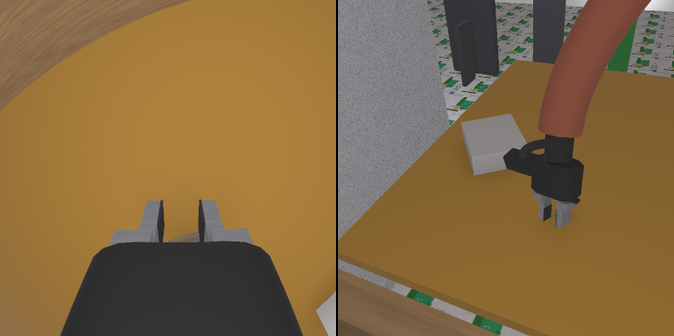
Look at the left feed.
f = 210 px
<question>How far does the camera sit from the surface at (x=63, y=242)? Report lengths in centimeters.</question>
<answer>Close to 19.9 cm.</answer>
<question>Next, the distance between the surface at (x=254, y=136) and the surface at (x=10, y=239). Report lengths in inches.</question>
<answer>It comes to 13.2 in.</answer>
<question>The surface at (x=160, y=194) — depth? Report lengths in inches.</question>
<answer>6.6 in.</answer>
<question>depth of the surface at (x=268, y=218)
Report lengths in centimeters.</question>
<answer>It's roughly 15.1 cm from the lens.</answer>
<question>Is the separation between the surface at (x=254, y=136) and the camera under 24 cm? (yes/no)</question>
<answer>Yes.</answer>
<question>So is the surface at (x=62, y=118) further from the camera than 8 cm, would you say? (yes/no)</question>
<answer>Yes.</answer>
